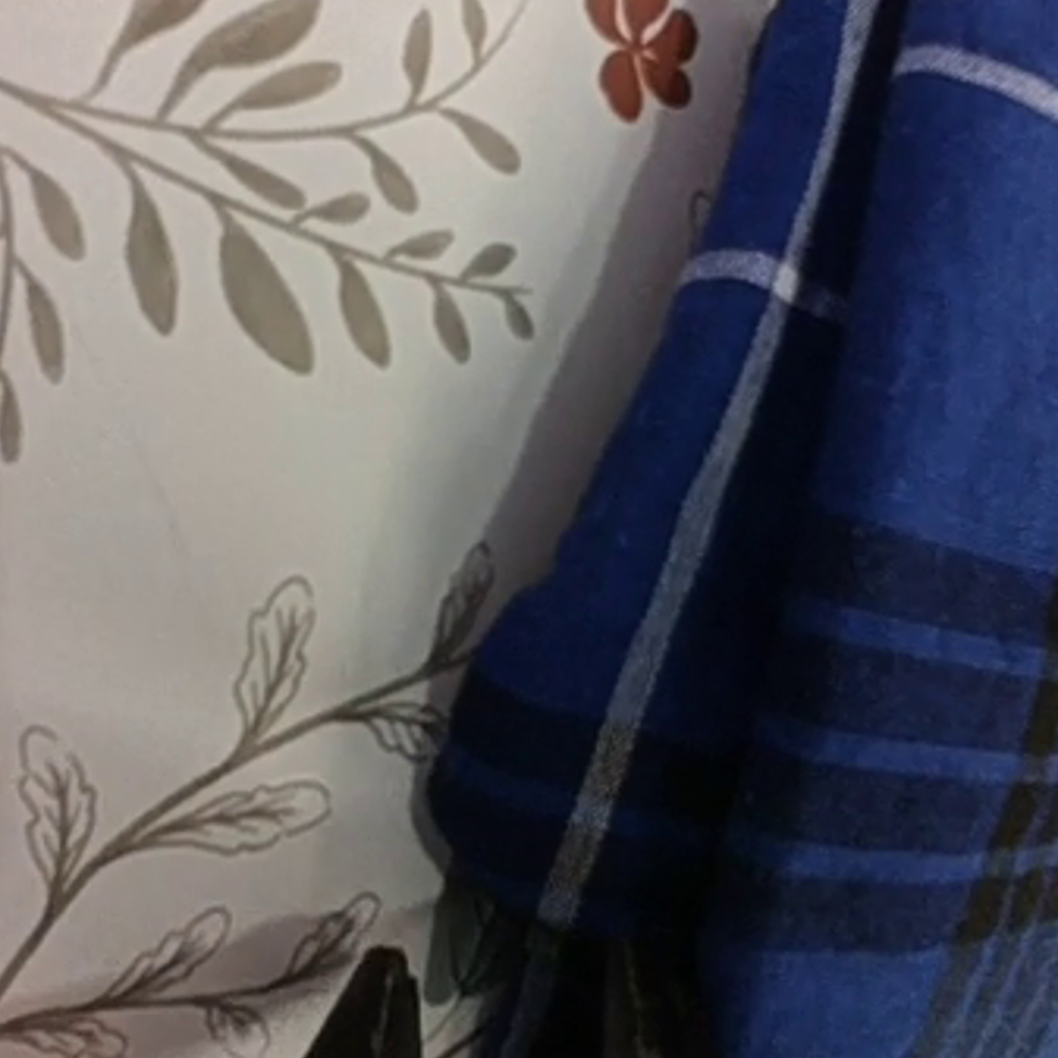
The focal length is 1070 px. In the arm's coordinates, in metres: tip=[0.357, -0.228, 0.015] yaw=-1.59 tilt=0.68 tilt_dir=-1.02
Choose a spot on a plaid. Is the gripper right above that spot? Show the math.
Plaid: at (921, 689)
Spot straight below the gripper: (440, 928)
Error right in the image ≈ 0.029 m
Error up in the image ≈ 0.031 m
Image right, in the arm's axes = (cos(yaw), sin(yaw)) = (cos(-1.59), sin(-1.59)) = (-0.019, -1.000)
Image up, in the arm's axes = (-sin(yaw), cos(yaw)) = (1.000, -0.019)
Move = error right × image right + error up × image up = 0.029 × (-0.019, -1.000) + 0.031 × (1.000, -0.019) = (0.030, -0.030) m
Target = tip + move = (0.357, -0.228) + (0.030, -0.030) = (0.387, -0.258) m
Distance to move = √(0.030² + (-0.030)²) = 0.042 m
Lined up (within 0.02 m)? 0.042 ≥ 0.02, so no
